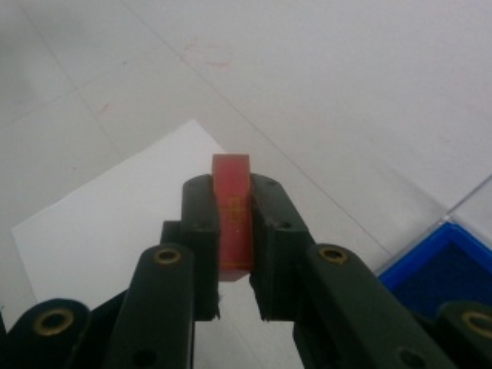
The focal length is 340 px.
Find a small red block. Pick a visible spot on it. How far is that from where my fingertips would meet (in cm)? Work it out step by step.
Where the fingertips would meet: at (225, 203), depth ≈ 11.2 cm
Small red block: at (231, 220), depth ≈ 9.2 cm
Ahead = object depth - fingertip depth = 9.2 - 11.2 = -2.0 cm
Right of the fingertips ≈ 0.0 cm
Down from the fingertips ≈ 0.4 cm
Total distance = √(ahead² + right² + down²) = √((-2.0)² + 0.0² + 0.4²) = 2.0 cm
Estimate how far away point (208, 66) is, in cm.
28.3
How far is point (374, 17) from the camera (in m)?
0.29
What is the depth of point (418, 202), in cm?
19.5
